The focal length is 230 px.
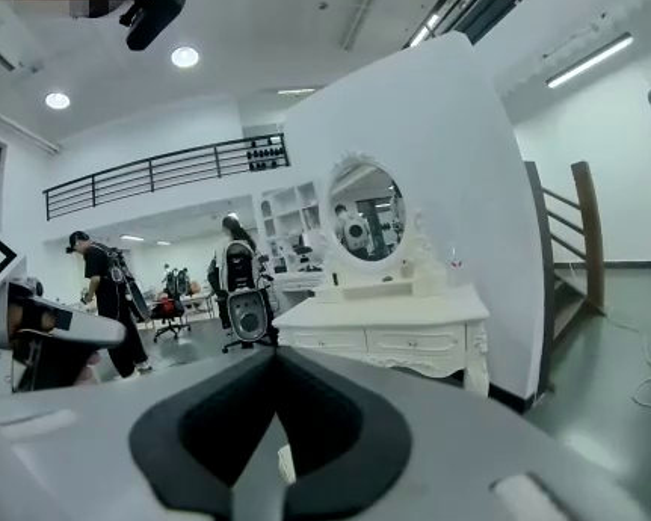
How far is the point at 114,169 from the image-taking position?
330.4cm

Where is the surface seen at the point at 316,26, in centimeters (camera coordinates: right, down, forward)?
(7.7, -506.5, 355.0)

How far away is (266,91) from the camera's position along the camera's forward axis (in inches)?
178.24

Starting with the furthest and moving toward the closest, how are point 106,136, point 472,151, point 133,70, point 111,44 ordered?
point 106,136
point 133,70
point 111,44
point 472,151

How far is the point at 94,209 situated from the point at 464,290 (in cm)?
600.7

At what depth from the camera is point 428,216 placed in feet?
3.984

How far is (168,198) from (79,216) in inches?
87.63

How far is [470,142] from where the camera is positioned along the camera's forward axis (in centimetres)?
100.9

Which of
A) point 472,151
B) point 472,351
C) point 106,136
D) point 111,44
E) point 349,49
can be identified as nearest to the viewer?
point 472,351

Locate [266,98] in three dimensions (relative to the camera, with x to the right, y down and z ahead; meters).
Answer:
(-1.282, -3.883, 4.554)

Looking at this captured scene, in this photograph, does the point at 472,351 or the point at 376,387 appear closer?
the point at 376,387

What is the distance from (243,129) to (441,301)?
530.6cm

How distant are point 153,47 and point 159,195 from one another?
3.042m

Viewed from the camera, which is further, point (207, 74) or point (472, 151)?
point (207, 74)

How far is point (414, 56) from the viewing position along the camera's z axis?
3.502 ft

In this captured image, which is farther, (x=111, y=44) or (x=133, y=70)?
(x=133, y=70)

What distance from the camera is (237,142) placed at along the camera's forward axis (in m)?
4.171

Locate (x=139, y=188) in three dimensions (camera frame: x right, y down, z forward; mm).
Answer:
(-3801, -1448, 3587)

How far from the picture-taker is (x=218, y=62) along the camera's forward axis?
3440 millimetres

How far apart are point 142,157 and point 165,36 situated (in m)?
2.551

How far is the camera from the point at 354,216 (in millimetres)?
1363

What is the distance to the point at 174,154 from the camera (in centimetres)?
376.9

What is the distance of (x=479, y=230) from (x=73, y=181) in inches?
261.47
